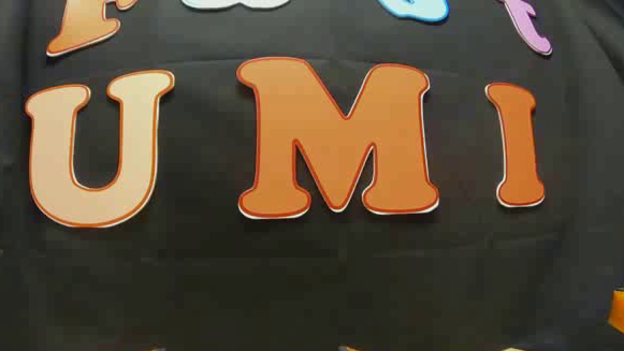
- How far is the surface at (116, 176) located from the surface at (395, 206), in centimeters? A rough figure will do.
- 48 centimeters
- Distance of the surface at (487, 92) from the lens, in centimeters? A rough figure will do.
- 67 centimeters
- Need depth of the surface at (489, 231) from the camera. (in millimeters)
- 634 millimeters
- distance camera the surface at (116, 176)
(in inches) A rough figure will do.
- 20 inches
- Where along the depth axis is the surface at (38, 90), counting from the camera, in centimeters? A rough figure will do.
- 50 centimeters
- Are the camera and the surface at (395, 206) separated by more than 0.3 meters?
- yep
